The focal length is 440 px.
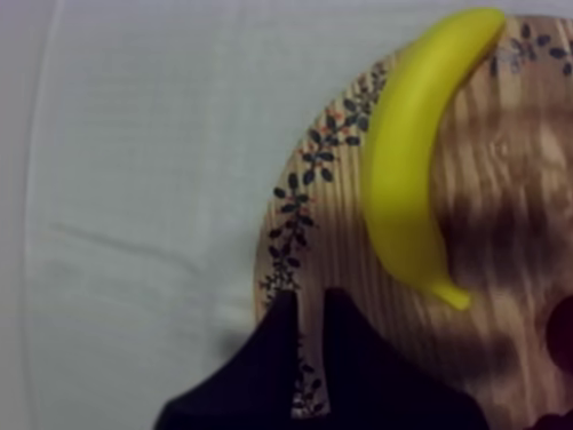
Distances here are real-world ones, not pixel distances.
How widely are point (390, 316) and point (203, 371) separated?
146 mm

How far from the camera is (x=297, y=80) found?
271 mm

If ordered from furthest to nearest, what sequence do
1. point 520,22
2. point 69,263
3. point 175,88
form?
point 69,263, point 175,88, point 520,22

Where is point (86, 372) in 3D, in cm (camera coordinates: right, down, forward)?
(-18.5, 14.3, 35.8)

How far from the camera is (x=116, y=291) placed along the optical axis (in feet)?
1.108

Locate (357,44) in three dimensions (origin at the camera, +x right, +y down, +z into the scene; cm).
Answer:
(4.3, -10.5, 25.4)

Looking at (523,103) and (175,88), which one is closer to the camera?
(523,103)

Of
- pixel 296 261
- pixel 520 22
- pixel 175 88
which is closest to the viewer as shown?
pixel 520 22

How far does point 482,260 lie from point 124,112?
0.918 feet

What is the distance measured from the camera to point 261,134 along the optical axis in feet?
0.927

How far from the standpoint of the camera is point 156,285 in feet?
1.052

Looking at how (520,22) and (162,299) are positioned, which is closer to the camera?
(520,22)

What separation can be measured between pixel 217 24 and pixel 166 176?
11.6 centimetres

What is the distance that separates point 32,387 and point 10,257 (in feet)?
0.476

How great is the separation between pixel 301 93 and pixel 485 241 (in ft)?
0.468

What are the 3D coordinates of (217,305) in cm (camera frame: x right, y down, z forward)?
(-4.7, 6.3, 29.9)

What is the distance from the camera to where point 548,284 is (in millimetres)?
215

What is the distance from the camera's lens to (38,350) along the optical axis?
38.6 cm

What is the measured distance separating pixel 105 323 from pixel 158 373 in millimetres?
65

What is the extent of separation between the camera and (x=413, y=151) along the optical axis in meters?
0.207

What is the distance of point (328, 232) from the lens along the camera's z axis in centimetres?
25.5

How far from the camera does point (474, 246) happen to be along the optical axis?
231mm

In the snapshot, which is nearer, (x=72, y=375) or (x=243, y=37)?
(x=243, y=37)
